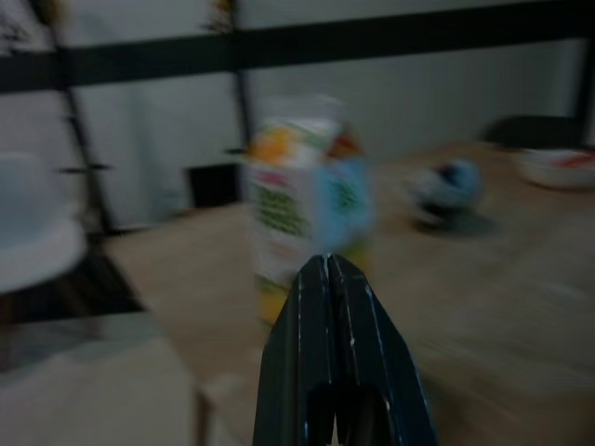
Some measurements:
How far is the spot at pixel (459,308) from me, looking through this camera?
roughly 36.0 cm

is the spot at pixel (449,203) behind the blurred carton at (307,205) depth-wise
yes

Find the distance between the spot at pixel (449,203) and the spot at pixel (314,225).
roughly 36.7 cm

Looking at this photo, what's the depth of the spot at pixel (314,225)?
roughly 24.7 cm

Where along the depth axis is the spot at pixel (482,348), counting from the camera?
roughly 30.5 cm

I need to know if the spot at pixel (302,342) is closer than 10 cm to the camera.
yes

